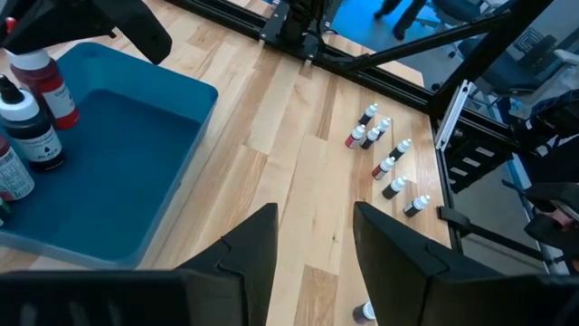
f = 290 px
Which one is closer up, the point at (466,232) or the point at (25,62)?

the point at (25,62)

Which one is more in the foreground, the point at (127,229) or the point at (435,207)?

the point at (127,229)

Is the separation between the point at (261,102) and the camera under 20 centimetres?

no

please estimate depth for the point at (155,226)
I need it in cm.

approximately 29.9 centimetres

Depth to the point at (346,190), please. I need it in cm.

approximately 45.9 centimetres

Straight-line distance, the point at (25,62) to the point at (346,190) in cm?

approximately 40.0 centimetres

